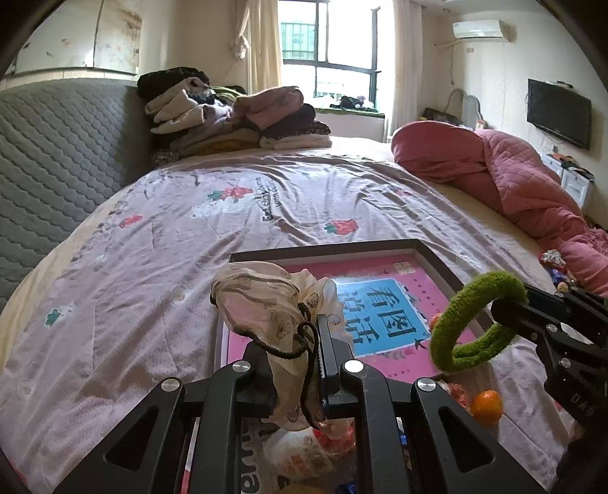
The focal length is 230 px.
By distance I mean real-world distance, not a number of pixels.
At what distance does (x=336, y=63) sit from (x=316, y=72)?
0.352 m

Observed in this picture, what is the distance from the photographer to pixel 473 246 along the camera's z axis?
39.1 cm

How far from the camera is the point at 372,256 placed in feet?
1.178

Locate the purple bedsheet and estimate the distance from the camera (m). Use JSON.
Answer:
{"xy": [152, 266], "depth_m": 0.330}

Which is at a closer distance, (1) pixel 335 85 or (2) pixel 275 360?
(2) pixel 275 360

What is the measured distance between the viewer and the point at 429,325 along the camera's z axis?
0.810 ft

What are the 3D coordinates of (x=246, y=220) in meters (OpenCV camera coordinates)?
(-0.106, -0.080, 0.451)

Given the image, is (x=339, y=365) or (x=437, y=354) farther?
(x=437, y=354)

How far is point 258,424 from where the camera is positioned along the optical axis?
16.7 centimetres

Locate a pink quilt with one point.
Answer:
(513, 182)

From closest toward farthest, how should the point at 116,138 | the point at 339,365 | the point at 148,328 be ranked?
the point at 339,365 → the point at 148,328 → the point at 116,138

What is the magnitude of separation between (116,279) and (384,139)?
3.201 metres

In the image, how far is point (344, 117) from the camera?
2459 mm

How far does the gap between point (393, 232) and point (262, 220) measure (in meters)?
0.260

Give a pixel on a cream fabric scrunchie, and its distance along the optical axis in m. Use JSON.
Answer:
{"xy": [266, 300], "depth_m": 0.099}

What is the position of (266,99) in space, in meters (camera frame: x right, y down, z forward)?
(-0.170, -0.811, 0.969)

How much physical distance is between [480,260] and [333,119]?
2.723 meters

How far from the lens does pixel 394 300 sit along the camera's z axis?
285mm

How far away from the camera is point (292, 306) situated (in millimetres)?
103

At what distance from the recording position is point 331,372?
7.7 centimetres
